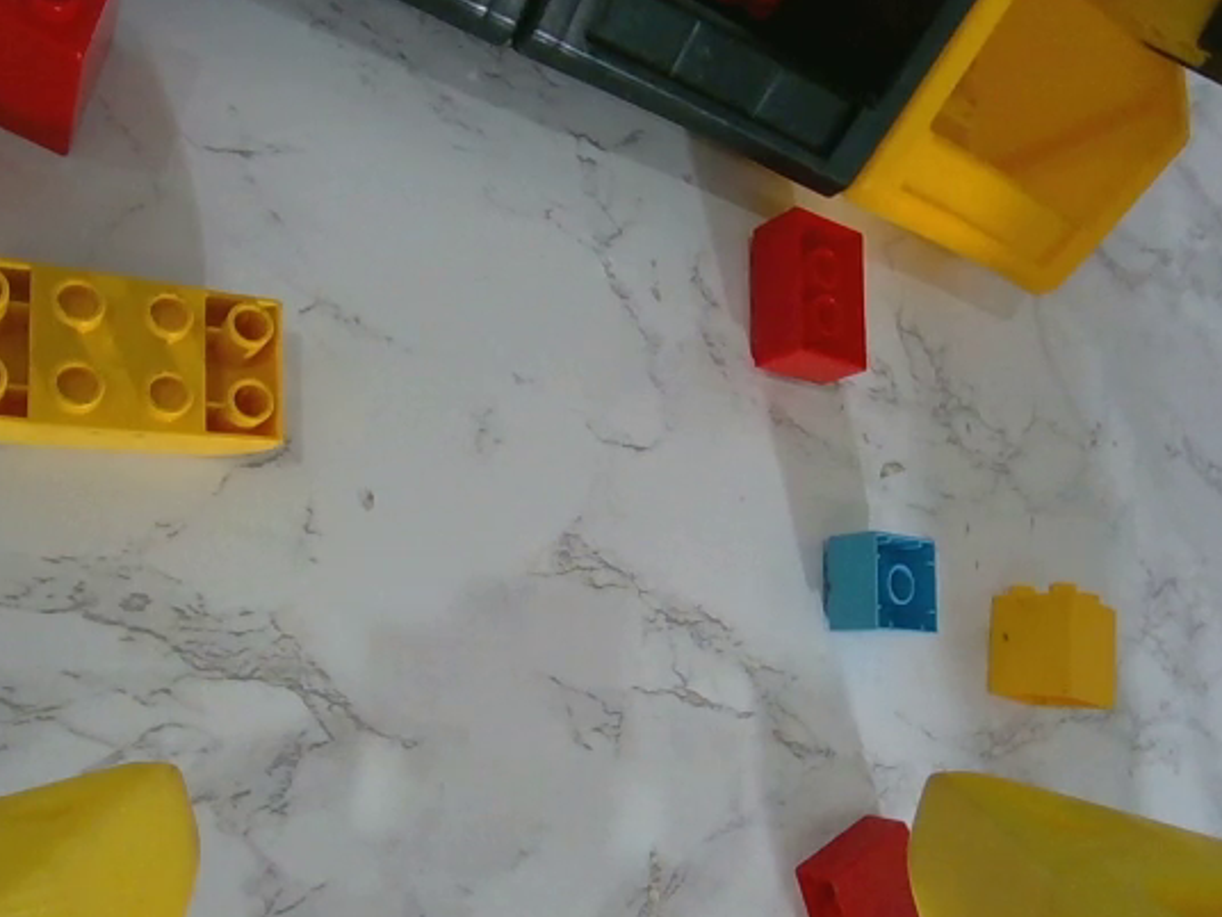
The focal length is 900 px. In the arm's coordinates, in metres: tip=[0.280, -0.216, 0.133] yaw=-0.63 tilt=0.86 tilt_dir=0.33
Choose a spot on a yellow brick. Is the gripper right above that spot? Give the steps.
Yellow brick: at (49, 356)
Spot straight below the gripper: (245, 738)
Error right in the picture ≈ -0.047 m
Error up in the picture ≈ 0.072 m
Picture right, in the arm's axes = (cos(yaw), sin(yaw)) = (cos(-0.63), sin(-0.63)) = (0.808, -0.589)
Picture up, in the arm's axes = (-sin(yaw), cos(yaw)) = (0.589, 0.808)
Move = error right × picture right + error up × picture up = -0.047 × (0.808, -0.589) + 0.072 × (0.589, 0.808) = (0.004, 0.086) m
New position = tip + move = (0.280, -0.216) + (0.004, 0.086) = (0.284, -0.130) m
Length of the move = √(0.004² + 0.086²) = 0.086 m
Lined up (within 0.02 m)? 0.086 ≥ 0.02, so no
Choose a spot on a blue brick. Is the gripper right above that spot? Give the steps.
Blue brick: at (878, 573)
Spot straight below the gripper: (245, 738)
Error right in the picture ≈ 0.186 m
Error up in the picture ≈ 0.048 m
Picture right, in the arm's axes = (cos(yaw), sin(yaw)) = (cos(-0.63), sin(-0.63)) = (0.808, -0.589)
Picture up, in the arm's axes = (-sin(yaw), cos(yaw)) = (0.589, 0.808)
Move = error right × picture right + error up × picture up = 0.186 × (0.808, -0.589) + 0.048 × (0.589, 0.808) = (0.179, -0.071) m
New position = tip + move = (0.280, -0.216) + (0.179, -0.071) = (0.459, -0.287) m
Length of the move = √(0.179² + (-0.071)²) = 0.193 m
Lined up (within 0.02 m)? 0.193 ≥ 0.02, so no
